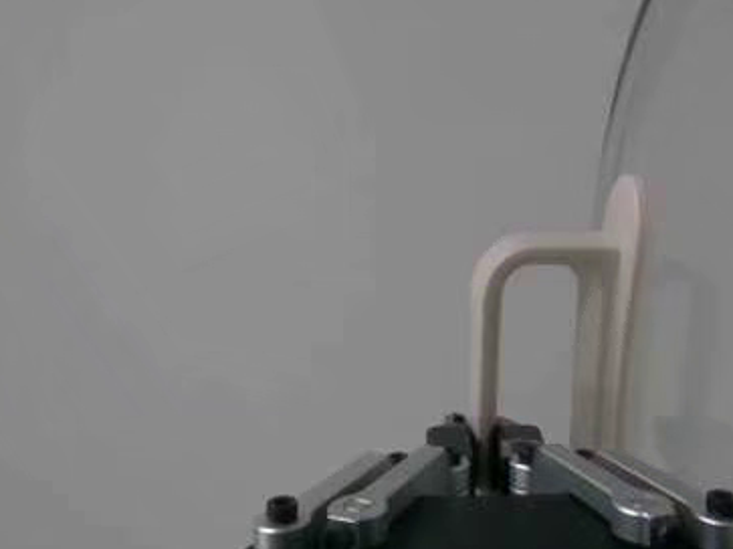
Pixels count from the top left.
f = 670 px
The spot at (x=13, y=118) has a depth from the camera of 0.60 metres.
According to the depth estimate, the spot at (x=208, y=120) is 0.57 metres from the camera.
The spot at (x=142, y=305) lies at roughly 0.62 metres from the camera.
